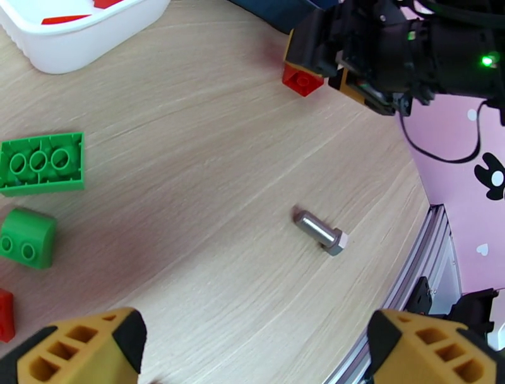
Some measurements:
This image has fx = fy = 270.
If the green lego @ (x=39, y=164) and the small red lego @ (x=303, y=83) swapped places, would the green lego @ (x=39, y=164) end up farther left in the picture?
no

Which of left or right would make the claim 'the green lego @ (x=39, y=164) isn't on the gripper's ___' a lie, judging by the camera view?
left

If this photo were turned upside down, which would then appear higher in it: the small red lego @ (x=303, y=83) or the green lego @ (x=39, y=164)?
the green lego

